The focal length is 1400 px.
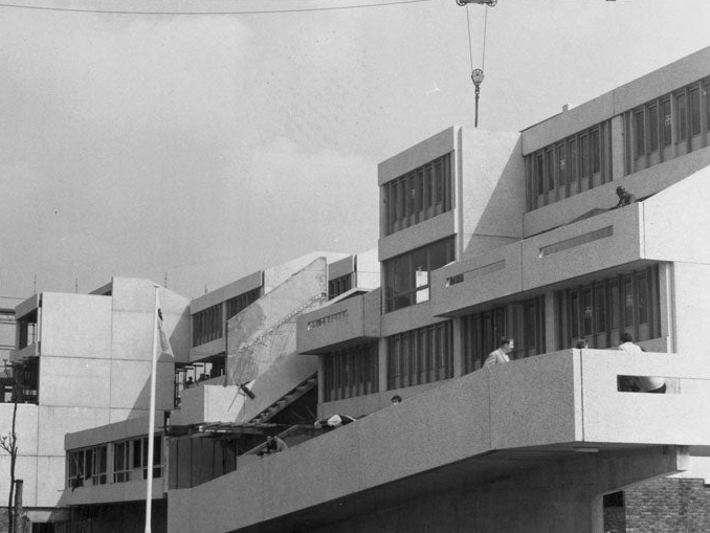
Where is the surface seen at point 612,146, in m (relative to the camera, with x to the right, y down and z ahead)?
(7.02, -3.29, 38.74)

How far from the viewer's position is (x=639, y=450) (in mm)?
25272

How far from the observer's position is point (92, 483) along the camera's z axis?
69.0 meters

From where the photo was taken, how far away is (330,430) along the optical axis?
3217 centimetres

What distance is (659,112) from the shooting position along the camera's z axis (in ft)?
121

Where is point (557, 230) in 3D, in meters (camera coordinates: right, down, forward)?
(5.10, -0.90, 35.62)

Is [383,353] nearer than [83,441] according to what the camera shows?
Yes

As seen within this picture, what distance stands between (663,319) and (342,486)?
813 centimetres

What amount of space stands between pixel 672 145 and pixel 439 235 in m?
9.44

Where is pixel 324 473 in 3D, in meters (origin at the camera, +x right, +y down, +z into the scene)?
(-0.68, 4.56, 30.84)

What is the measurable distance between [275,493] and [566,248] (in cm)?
947

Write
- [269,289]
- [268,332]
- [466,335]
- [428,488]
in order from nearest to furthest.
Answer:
[428,488] → [466,335] → [268,332] → [269,289]

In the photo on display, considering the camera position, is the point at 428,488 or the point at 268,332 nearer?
the point at 428,488

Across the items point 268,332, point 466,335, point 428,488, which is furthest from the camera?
point 268,332

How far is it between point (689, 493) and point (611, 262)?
6.12m

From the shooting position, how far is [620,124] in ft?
126

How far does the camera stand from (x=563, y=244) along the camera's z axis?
116 feet

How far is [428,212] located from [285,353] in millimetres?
14012

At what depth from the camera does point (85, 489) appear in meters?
69.7

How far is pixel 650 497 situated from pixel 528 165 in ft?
42.2

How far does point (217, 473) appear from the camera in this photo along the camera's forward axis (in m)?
56.5

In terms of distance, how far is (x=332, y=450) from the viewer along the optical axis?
30487mm
